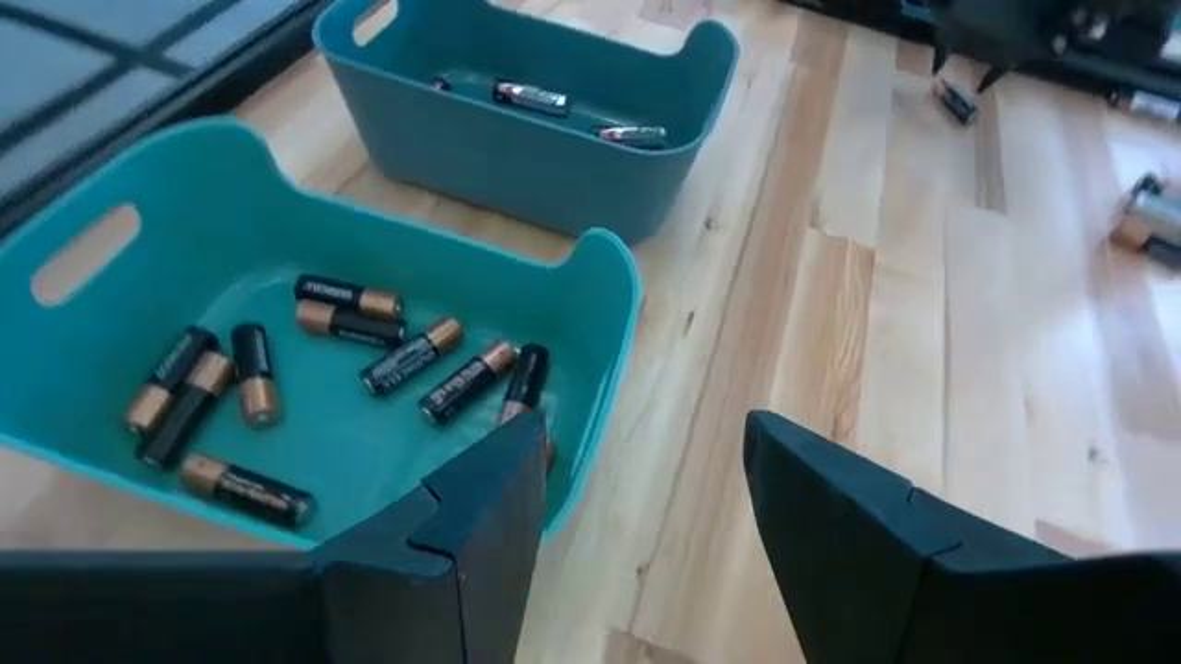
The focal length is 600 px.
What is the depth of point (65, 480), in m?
0.232
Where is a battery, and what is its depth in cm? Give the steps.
Pixel: (436, 342)
Edges: (367, 386), (458, 327)
Size in the image = √((458 - 367)² + (386 - 327)²) = 108 px
Physical size ≈ 4.8 cm
Depth = focal length × physical size / size in the image = 600 × 4.8 / 108 = 26.7 cm
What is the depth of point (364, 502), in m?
0.239
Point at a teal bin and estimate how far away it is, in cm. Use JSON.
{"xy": [513, 159], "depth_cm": 29.8}
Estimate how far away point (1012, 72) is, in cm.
53.1
